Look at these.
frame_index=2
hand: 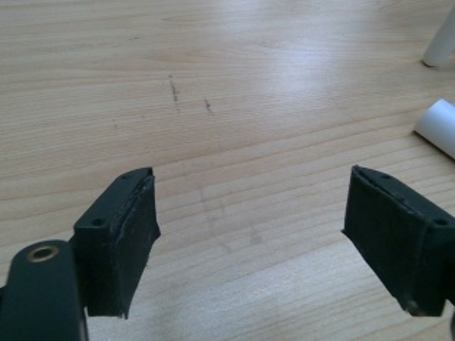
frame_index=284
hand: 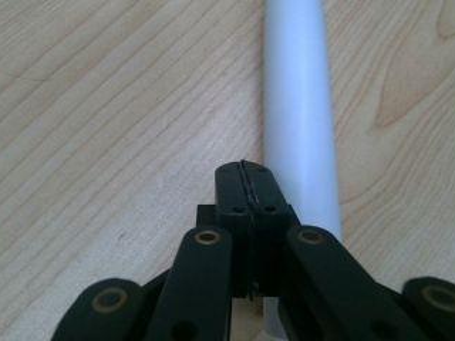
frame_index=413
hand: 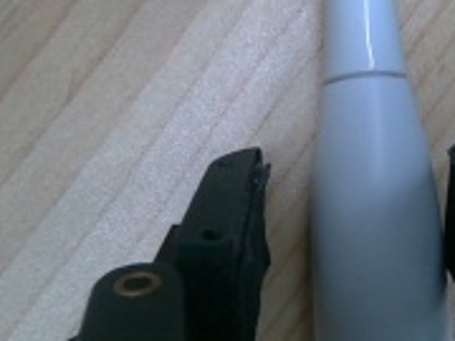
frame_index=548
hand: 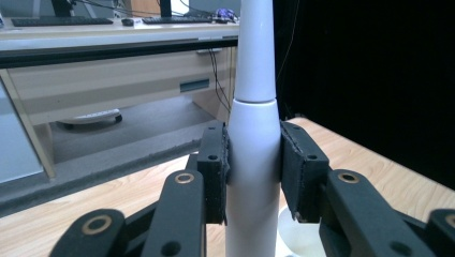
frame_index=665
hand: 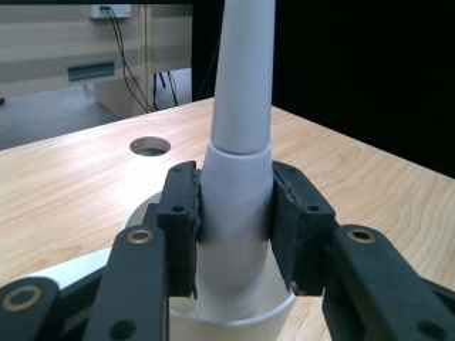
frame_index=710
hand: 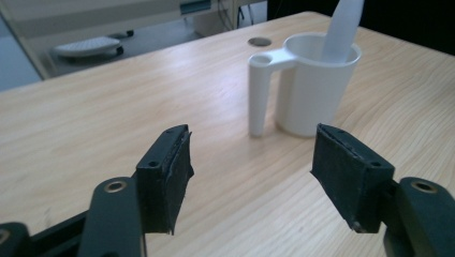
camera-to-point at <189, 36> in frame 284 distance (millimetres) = 138
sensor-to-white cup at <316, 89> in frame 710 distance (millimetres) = 229
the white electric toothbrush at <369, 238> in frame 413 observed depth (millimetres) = 83
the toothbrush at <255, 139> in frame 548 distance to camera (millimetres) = 91
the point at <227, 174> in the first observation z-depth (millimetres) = 183
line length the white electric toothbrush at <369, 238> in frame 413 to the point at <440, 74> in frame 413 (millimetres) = 47
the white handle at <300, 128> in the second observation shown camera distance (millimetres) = 114
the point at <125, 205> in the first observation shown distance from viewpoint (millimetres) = 75
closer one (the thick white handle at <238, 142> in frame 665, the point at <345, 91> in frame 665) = thick white handle at <238, 142> in frame 665
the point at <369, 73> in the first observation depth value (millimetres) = 255
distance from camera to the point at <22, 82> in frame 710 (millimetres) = 1134
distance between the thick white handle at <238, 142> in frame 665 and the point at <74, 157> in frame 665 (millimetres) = 298
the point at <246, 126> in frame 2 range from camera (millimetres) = 208
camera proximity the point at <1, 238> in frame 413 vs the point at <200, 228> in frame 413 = point at <200, 228> in frame 413
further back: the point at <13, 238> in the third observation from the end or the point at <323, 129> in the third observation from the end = point at <323, 129> in the third observation from the end
